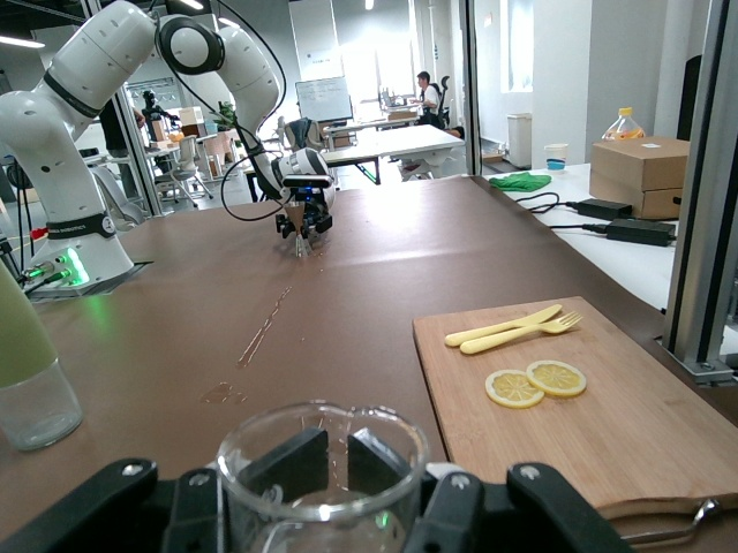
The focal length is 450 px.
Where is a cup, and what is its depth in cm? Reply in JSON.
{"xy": [321, 477], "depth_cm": 13.1}
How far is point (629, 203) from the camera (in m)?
0.970
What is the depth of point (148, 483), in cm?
10.1
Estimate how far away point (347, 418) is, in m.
0.152
